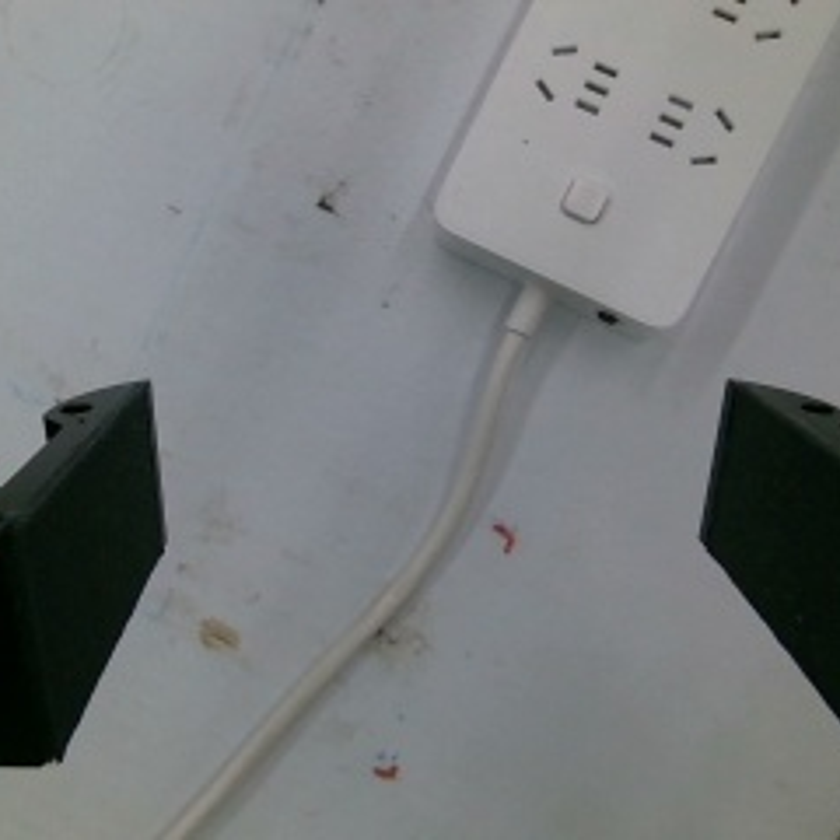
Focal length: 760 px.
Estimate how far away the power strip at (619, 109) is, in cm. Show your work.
Physical size: about 8.6 cm
Endpoints: (506, 53), (753, 177)
Size in pixels = sqrt((753 - 506)^2 + (177 - 53)^2) = 276 px
Depth = focal length * physical size / size in pixels = 760 * 8.6 / 276 = 23.7 cm
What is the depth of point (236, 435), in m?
0.28
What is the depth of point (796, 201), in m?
0.26
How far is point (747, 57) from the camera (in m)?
0.23
